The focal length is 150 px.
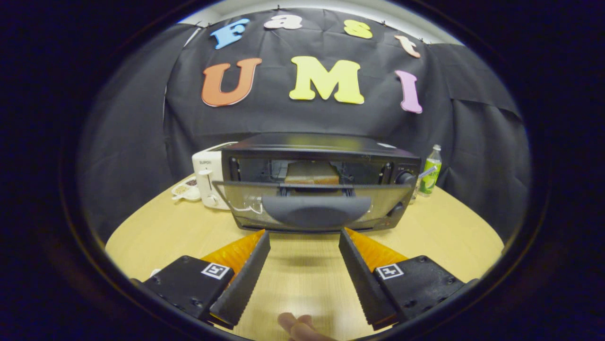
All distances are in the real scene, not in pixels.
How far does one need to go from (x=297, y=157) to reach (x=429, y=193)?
19.76 inches

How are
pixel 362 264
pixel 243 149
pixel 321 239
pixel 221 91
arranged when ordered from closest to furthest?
pixel 362 264
pixel 243 149
pixel 321 239
pixel 221 91

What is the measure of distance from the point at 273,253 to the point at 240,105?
630 millimetres

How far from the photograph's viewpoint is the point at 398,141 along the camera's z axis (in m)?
0.646

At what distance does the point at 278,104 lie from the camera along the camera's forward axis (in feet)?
1.881

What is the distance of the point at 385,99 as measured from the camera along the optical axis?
1.914 ft

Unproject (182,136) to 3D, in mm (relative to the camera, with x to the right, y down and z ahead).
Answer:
(-613, -203, 534)

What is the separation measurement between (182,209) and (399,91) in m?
1.048

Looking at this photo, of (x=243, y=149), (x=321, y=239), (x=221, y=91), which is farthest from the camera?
(x=221, y=91)

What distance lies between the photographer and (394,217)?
0.783 ft

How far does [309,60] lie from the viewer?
0.525 metres

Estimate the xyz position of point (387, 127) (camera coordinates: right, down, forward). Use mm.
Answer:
(387, -247, 624)

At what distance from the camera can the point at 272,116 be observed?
0.583 meters

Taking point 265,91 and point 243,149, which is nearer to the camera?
point 243,149

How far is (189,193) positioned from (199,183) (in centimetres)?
16.2

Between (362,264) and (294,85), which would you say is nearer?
(362,264)

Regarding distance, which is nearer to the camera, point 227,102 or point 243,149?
point 243,149

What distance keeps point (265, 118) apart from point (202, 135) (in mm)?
313

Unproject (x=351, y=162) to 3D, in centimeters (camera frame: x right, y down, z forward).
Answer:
(6.0, -1.6, 19.7)

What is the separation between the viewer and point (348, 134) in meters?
0.629

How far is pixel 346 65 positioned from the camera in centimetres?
53.8

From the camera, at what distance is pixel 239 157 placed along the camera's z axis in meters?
0.189

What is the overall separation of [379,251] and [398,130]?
0.738 metres
